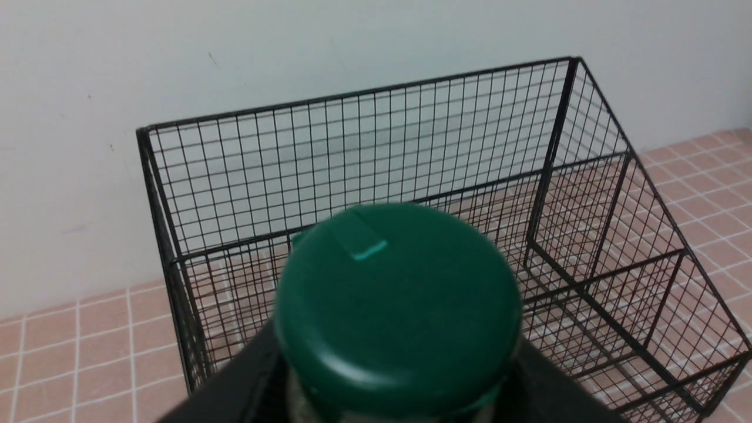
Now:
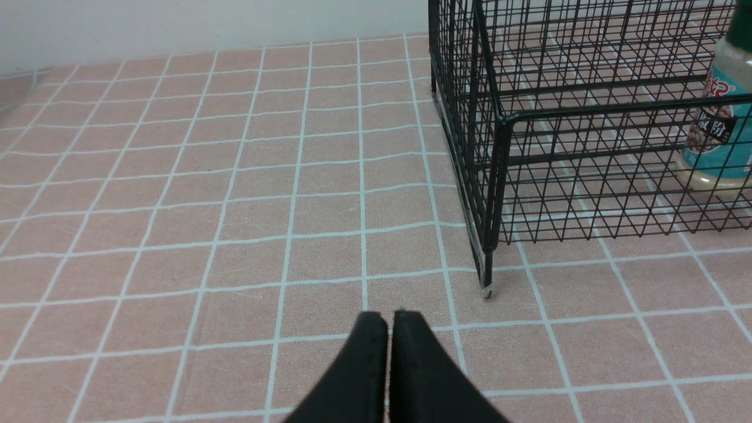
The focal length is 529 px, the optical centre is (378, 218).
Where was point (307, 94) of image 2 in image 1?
[76, 380]
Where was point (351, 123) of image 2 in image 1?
[126, 415]
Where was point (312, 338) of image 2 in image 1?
out of view
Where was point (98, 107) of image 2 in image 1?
out of view
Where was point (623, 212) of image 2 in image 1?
out of view
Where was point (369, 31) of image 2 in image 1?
[139, 277]
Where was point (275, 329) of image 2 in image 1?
out of view
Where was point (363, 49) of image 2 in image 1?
[135, 302]
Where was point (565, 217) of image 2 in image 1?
out of view
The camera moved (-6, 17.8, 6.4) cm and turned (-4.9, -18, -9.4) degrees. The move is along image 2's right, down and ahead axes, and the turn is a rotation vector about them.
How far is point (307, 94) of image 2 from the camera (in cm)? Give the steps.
Match in image 1: (76, 380)
Lens distortion: small
Without the rotation = (76, 380) rotated by (4.9, 18, 9.4) degrees = (256, 284)
Disparity in y = 284 - 94 = 190 px
Pixels from centre = 284 - 218 = 66 px
Depth = (focal length * move down - pixels from centre * move ahead) / disparity = (529 * 17.8 - 66 * 6.4) / 190 = (9416.2 - 422.4) / 190 = 8993.8 / 190 = 47.3 cm
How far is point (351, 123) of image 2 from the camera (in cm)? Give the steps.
Match in image 1: (126, 415)
Lens distortion: small
Without the rotation = (126, 415) rotated by (4.9, 18, 9.4) degrees = (290, 323)
Disparity in y = 323 - 123 = 200 px
Pixels from centre = 323 - 218 = 105 px
Depth = (focal length * move down - pixels from centre * move ahead) / disparity = (529 * 17.8 - 105 * 6.4) / 200 = (9416.2 - 672) / 200 = 8744.2 / 200 = 43.7 cm
